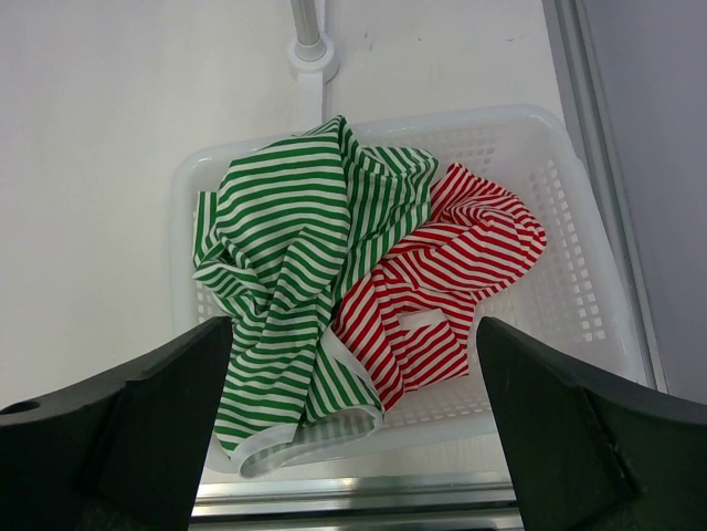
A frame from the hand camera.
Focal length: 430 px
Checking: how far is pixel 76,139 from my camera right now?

49.1 cm

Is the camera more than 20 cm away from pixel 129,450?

no

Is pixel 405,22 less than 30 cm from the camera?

no

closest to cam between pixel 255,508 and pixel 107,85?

pixel 255,508

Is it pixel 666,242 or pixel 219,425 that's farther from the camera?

pixel 666,242

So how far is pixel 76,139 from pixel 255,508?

44.4 cm

